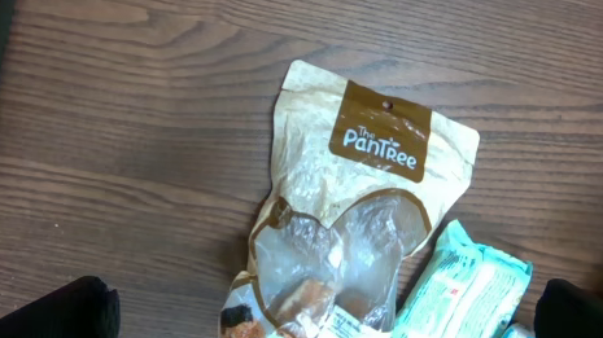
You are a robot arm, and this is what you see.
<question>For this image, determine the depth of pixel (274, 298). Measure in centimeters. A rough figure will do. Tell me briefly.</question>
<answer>Relative to the camera, pixel (274, 298) sits at a depth of 29 cm.</answer>
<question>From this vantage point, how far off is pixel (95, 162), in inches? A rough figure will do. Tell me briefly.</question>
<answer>Pixel (95, 162) lies at roughly 12 in from the camera.</answer>
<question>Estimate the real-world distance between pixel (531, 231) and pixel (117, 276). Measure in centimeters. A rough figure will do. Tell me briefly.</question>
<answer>Measured point to point, pixel (531, 231) and pixel (117, 276) are 32 cm apart.</answer>
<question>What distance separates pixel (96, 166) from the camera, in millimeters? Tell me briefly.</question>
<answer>From the viewpoint of this photo, pixel (96, 166) is 307 mm away.</answer>
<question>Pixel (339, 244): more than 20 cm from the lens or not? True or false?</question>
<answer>true</answer>
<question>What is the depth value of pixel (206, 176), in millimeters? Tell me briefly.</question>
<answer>From the viewpoint of this photo, pixel (206, 176) is 312 mm away.</answer>
